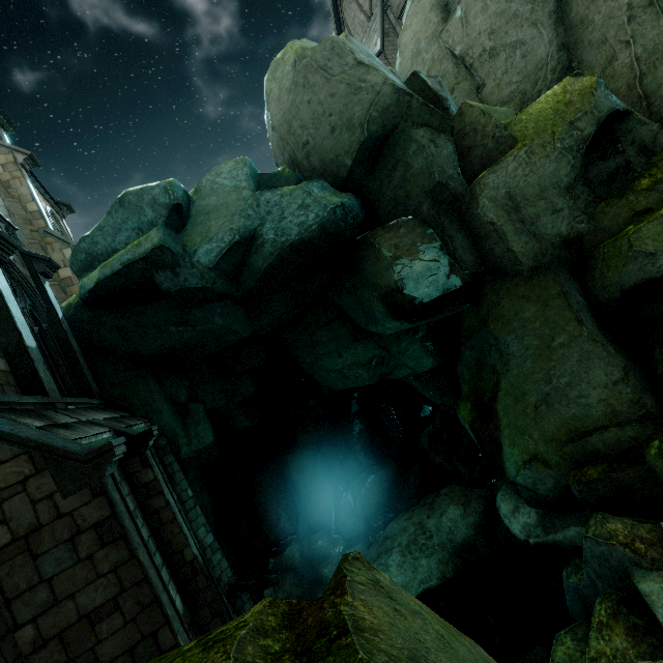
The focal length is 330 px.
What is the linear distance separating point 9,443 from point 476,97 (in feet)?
53.5

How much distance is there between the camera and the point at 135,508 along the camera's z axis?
7.11m

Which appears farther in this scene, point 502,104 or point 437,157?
point 502,104

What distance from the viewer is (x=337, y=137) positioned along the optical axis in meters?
9.20

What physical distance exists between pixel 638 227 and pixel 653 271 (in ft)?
3.33

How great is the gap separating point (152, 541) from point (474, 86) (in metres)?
17.4

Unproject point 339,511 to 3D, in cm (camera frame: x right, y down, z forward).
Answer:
(53, 1219, 2248)

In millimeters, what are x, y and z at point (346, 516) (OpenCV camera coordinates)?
(977, 12028, 21562)

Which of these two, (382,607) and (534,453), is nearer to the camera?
(382,607)

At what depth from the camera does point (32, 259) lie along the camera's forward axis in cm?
1034

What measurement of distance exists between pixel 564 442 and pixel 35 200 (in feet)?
71.3

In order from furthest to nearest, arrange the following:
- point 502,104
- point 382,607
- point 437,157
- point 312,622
point 502,104
point 437,157
point 382,607
point 312,622

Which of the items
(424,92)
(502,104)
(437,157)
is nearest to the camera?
(437,157)

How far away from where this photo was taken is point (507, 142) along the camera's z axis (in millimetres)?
9062

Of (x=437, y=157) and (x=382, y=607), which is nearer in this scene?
(x=382, y=607)

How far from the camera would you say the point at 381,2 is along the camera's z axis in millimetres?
24547

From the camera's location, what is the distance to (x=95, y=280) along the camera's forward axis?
9.70m

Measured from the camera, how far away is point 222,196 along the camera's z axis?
398 inches

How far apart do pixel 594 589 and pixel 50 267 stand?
54.0 ft

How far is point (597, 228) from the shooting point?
8195 millimetres

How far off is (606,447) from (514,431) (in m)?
1.87

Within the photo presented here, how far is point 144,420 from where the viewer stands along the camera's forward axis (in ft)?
35.9

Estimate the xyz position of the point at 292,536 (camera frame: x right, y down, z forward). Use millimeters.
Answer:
(-2386, 12566, 20359)
